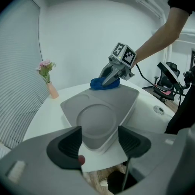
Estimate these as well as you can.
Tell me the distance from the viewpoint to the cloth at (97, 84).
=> 24.0 cm
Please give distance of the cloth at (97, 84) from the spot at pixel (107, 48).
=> 109.1 cm
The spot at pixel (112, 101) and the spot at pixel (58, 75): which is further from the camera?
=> the spot at pixel (58, 75)
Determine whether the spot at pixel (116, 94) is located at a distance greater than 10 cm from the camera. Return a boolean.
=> true
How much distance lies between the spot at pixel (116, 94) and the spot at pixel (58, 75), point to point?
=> 112.7 cm
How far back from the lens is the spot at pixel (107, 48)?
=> 87.8 cm
